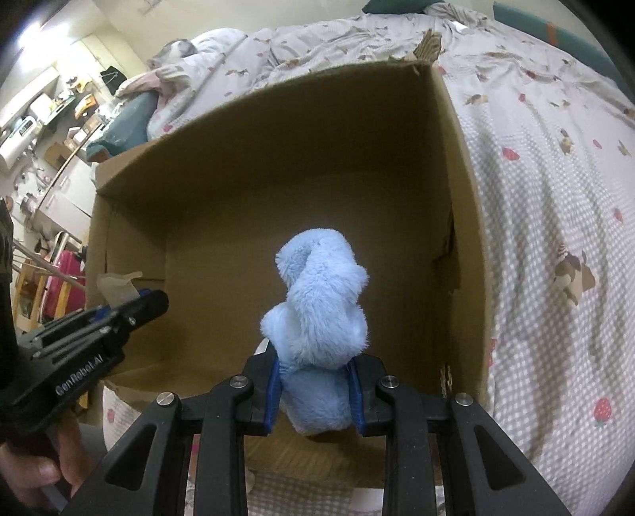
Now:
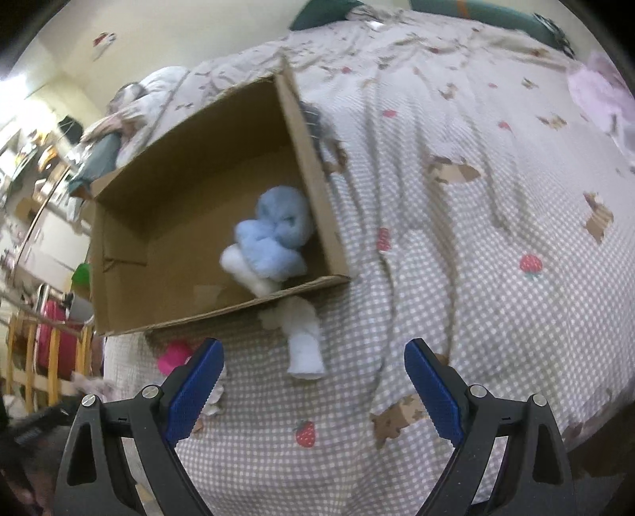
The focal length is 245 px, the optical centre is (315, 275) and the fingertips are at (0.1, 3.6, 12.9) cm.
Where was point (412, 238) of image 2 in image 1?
[516, 353]
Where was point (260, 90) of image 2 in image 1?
[392, 79]
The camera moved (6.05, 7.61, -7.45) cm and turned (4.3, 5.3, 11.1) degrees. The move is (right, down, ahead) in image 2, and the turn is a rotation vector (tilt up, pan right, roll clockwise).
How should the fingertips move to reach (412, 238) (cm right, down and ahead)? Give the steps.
Match in image 1: (516, 353)
Lens distortion: too large to triangulate
Depth ≈ 21.8 cm
Right of the camera ≈ 9.2 cm
Down from the camera ≈ -3.5 cm
Offset = (right, down, depth) − fingertips = (9.2, -3.5, 21.8) − (0.1, 3.6, 12.9) = (9.1, -7.1, 8.9) cm
Between the fingers? no
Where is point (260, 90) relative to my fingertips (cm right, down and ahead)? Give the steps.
Match in image 1: (392, 79)
Lens distortion: too large to triangulate
Depth ≈ 16.9 cm
Right of the camera ≈ -5.0 cm
Down from the camera ≈ -16.6 cm
Offset = (right, down, depth) − fingertips = (-5.0, -16.6, 16.9) − (0.1, 3.6, 12.9) = (-5.1, -20.2, 4.0) cm
Between the fingers? no
